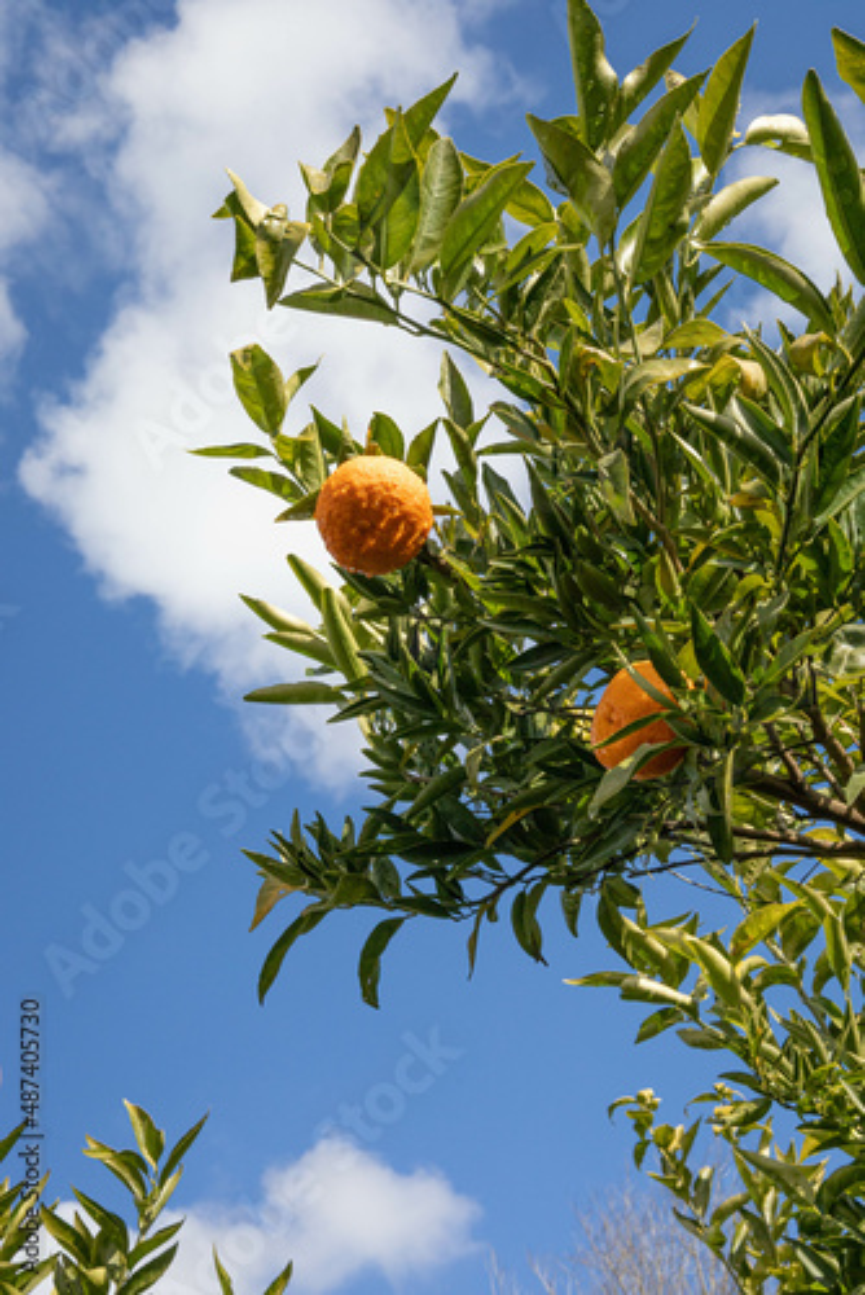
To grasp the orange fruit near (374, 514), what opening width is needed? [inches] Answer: The orange fruit near (374, 514): about 2.8 inches.
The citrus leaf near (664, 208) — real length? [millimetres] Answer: I'd put the citrus leaf near (664, 208) at 86 millimetres.
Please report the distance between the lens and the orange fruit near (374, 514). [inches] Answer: Maybe 45.6 inches.
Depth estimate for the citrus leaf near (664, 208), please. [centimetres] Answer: Its depth is about 105.3 centimetres.
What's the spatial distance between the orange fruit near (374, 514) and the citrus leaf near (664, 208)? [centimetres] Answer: It's about 24.8 centimetres.
